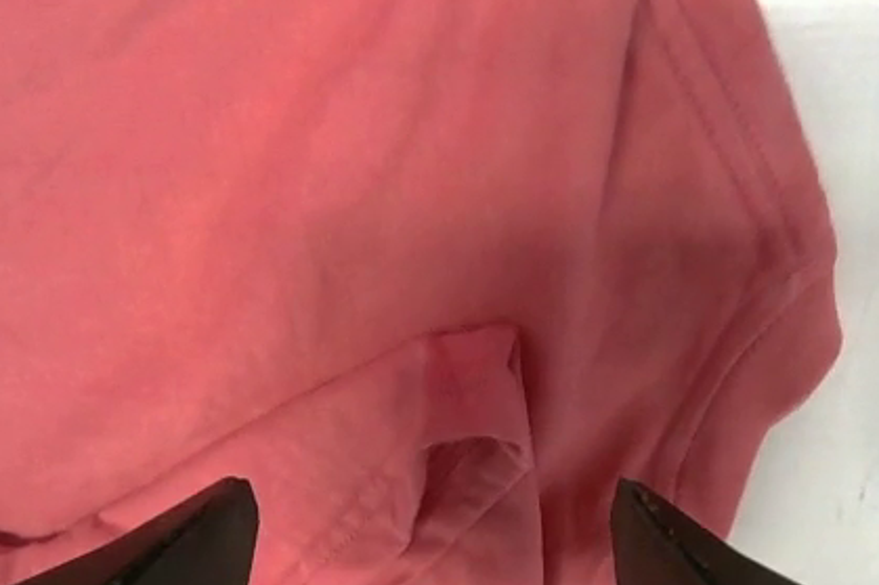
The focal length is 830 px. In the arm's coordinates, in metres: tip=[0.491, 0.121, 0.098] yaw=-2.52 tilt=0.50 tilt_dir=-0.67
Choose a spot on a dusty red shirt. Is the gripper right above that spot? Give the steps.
Dusty red shirt: pixel (393, 206)
Going straight down, the gripper lands at: (484, 360)
Error right in the picture ≈ -0.024 m
Error up in the picture ≈ 0.038 m
Picture right, in the arm's axes = (cos(yaw), sin(yaw)) = (cos(-2.52), sin(-2.52)) = (-0.813, -0.582)
Picture up, in the arm's axes = (-sin(yaw), cos(yaw)) = (0.582, -0.813)
Move = error right × picture right + error up × picture up = -0.024 × (-0.813, -0.582) + 0.038 × (0.582, -0.813) = (0.042, -0.017) m
Target = tip + move = (0.491, 0.121) + (0.042, -0.017) = (0.533, 0.104) m
Length of the move = √(0.042² + (-0.017)²) = 0.045 m
Lined up (within 0.02 m)? 0.045 ≥ 0.02, so no
